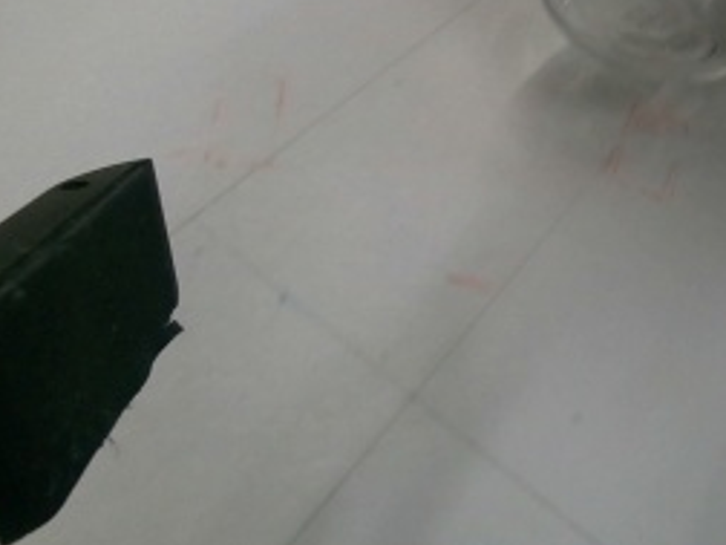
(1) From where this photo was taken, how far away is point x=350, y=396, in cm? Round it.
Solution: 18 cm or so.
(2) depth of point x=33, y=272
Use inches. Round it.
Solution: About 3 in from the camera.
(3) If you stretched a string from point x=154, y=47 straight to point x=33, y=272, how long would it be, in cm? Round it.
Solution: Roughly 21 cm in a straight line.
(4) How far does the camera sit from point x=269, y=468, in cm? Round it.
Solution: Maybe 17 cm.
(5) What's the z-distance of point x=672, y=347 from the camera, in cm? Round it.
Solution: The camera is 19 cm from point x=672, y=347.
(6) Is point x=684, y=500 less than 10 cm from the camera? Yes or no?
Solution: No
